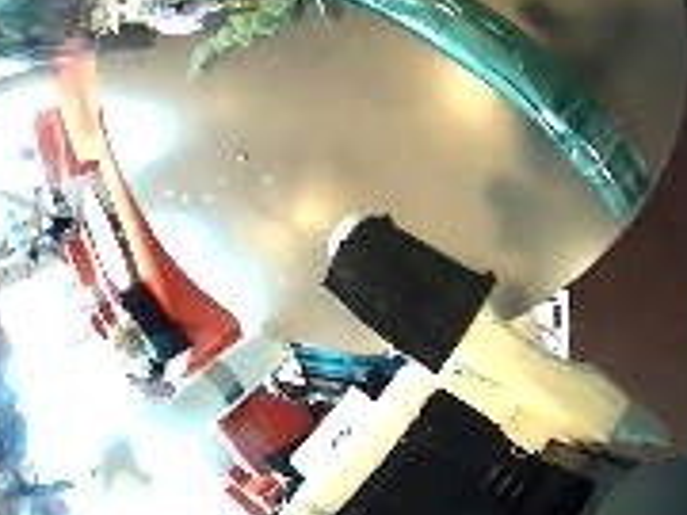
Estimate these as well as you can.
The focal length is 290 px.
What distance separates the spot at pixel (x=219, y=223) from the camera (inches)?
About 15.3 in from the camera.
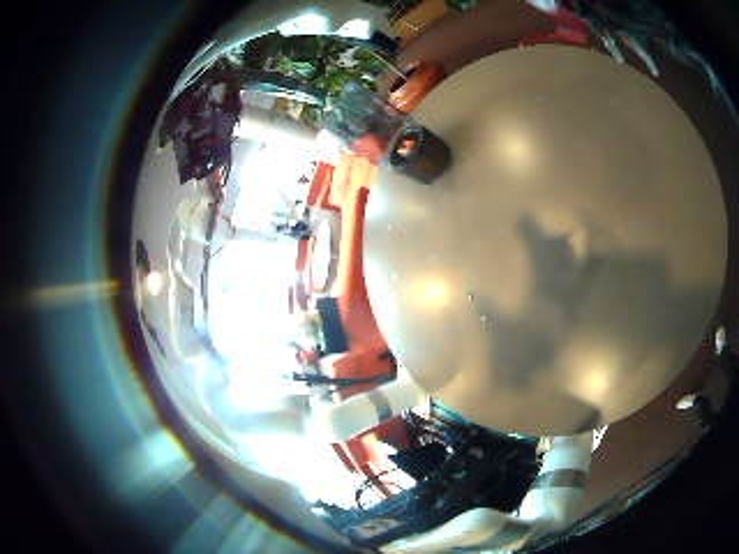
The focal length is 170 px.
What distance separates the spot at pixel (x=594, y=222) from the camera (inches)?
About 7.2 in from the camera.
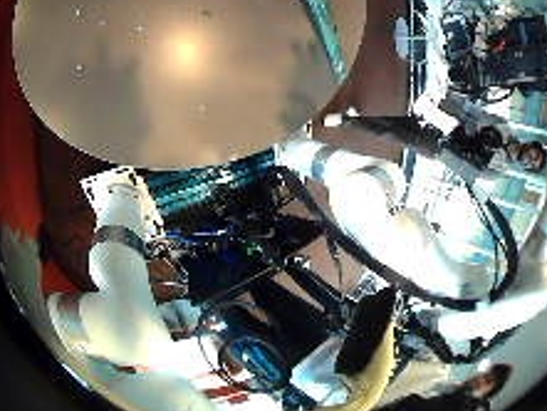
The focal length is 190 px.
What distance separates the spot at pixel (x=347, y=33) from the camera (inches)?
About 12.7 in from the camera.
